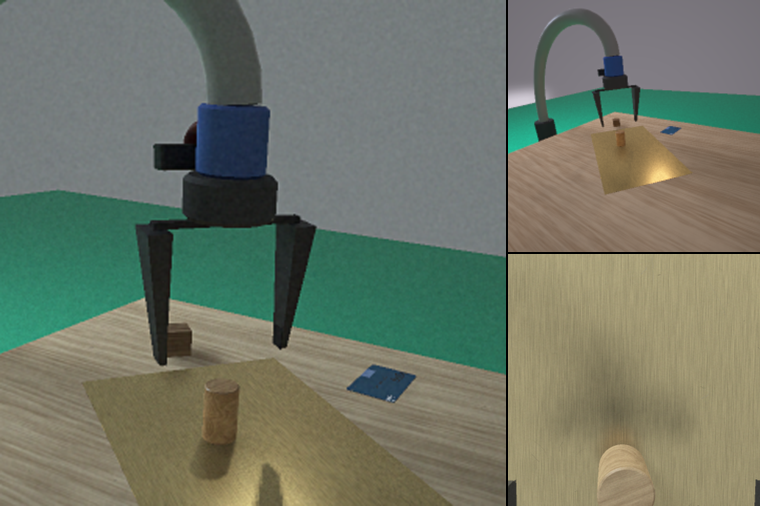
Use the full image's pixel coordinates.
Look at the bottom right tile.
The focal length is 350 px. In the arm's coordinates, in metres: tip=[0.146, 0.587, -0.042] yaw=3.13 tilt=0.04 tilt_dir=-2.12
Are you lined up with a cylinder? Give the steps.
Cylinder: at (624, 478)
Where the gripper would land: (631, 477)
Error right in the image ≈ -0.004 m
Error up in the image ≈ -0.001 m
Image right, in the arm's axes = (cos(yaw), sin(yaw)) = (cos(3.13), sin(3.13)) = (-1.000, 0.012)
Image up, in the arm's axes = (-sin(yaw), cos(yaw)) = (-0.012, -1.000)
Move = error right × image right + error up × image up = -0.004 × (-1.000, 0.012) + (-0.001) × (-0.012, -1.000) = (0.004, 0.001) m
New position = tip + move = (0.146, 0.587) + (0.004, 0.001) = (0.150, 0.588) m
Length of the move = √(0.004² + 0.001²) = 0.004 m
Lined up (within 0.02 m)? 0.004 < 0.02, so yes
